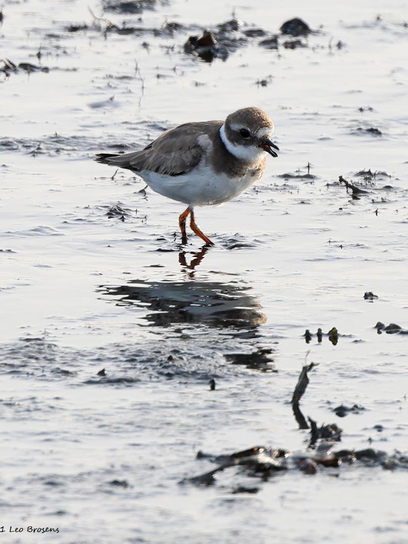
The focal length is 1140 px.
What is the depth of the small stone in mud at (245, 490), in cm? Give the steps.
Opposite edges: (232, 490), (259, 489)
Physical size ≈ 14.7 cm
Size in the image = sqrt((259 - 232)^2 + (490 - 489)^2) = 27 px
Depth = focal length * physical size / size in the image = 1140 * 14.7 / 27 = 620.7 cm
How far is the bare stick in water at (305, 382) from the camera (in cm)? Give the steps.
Opposite edges: (311, 362), (293, 403)
Physical size ≈ 28.6 cm
Size in the image = sqrt((311 - 293)^2 + (403 - 362)^2) = 45 px
Depth = focal length * physical size / size in the image = 1140 * 28.6 / 45 = 724.5 cm
